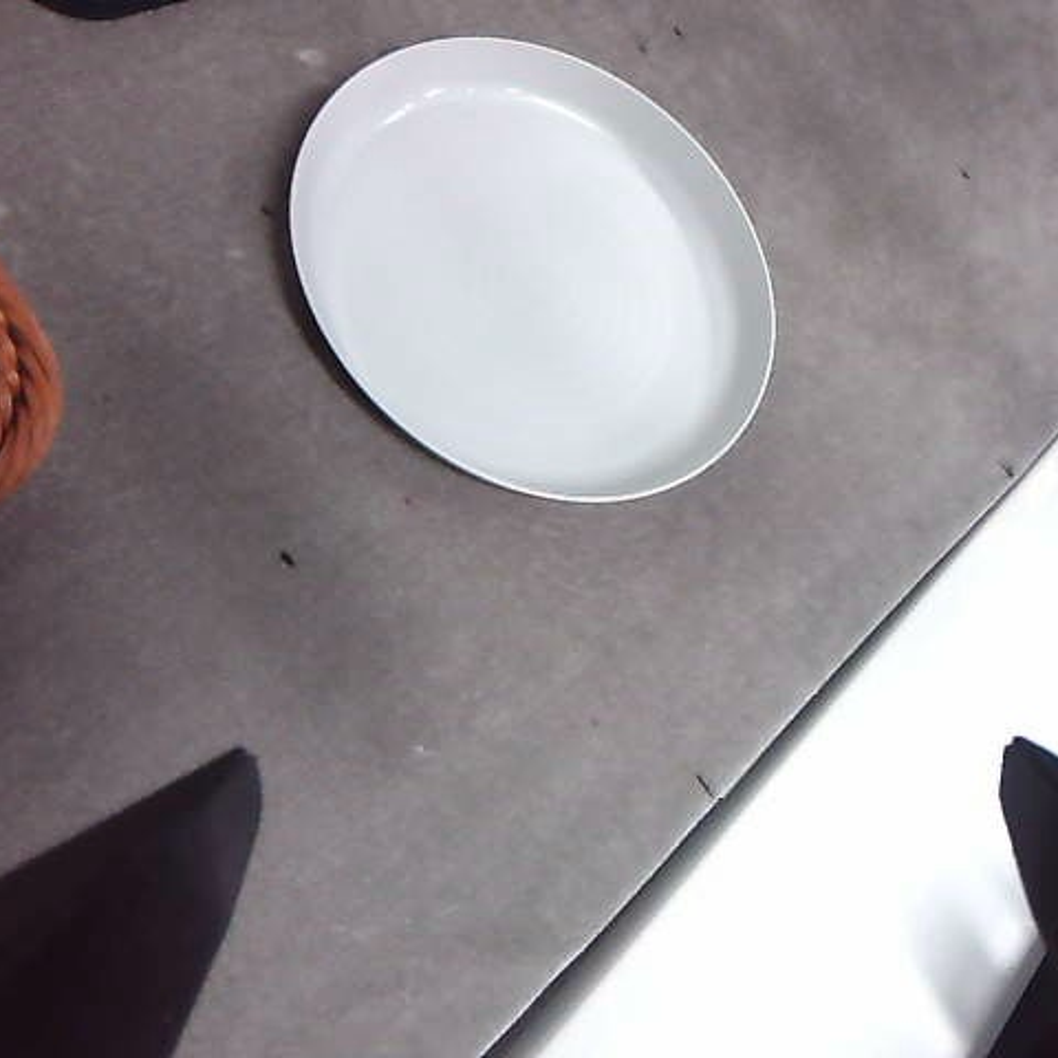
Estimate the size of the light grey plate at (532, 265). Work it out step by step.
True size ~ 18.7 cm
Edges: (344, 82), (720, 458)
Size in the image = sqrt((720 - 344)**2 + (458 - 82)**2) = 532 px
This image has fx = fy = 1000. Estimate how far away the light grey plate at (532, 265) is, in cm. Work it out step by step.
Distance = focal length * true size / size in the image = 1000 * 18.7 / 532 = 35.2 cm
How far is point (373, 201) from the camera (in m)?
0.354
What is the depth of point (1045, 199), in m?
0.536
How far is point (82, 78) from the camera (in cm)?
32.6
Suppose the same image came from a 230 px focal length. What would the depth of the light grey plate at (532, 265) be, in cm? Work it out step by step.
Distance = focal length * true size / size in the image = 230 * 18.7 / 532 = 8.1 cm
